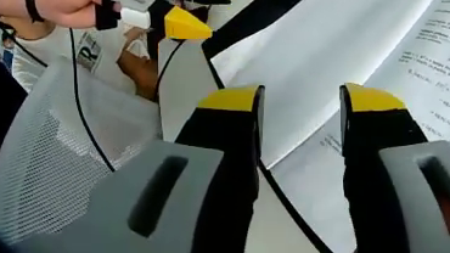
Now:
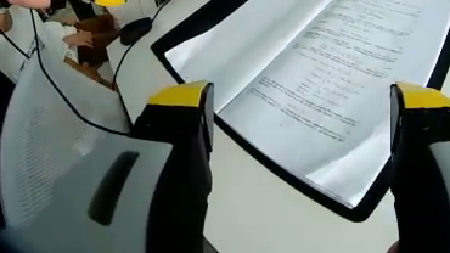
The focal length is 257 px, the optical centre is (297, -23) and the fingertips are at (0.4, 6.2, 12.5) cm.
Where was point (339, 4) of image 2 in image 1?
out of view
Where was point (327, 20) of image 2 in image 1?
out of view
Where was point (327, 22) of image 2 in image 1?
out of view
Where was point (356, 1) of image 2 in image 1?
out of view
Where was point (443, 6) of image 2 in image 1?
out of view
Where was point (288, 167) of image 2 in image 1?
out of view
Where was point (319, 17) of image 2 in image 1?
[439, 2]
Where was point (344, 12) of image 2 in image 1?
out of view
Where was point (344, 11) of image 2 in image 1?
out of view
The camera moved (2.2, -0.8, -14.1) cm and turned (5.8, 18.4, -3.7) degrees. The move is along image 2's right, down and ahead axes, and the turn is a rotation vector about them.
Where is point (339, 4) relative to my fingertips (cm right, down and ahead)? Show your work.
Same point in image 1: out of view, so can't triangulate
Depth ≈ 37.5 cm
Right of the camera ≈ 6.3 cm
Down from the camera ≈ 4.0 cm
Offset = (right, down, depth) − fingertips = (6.3, 4.0, 37.5) − (0.4, 6.2, 12.5) = (5.9, -2.2, 25.0) cm
Is that point where the fingertips would close? no
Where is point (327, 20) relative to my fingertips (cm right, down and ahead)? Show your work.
Same point in image 1: out of view, so can't triangulate
Depth ≈ 35.4 cm
Right of the camera ≈ 4.3 cm
Down from the camera ≈ 6.0 cm
Offset = (right, down, depth) − fingertips = (4.3, 6.0, 35.4) − (0.4, 6.2, 12.5) = (3.9, -0.2, 22.9) cm
Is that point where the fingertips would close? no
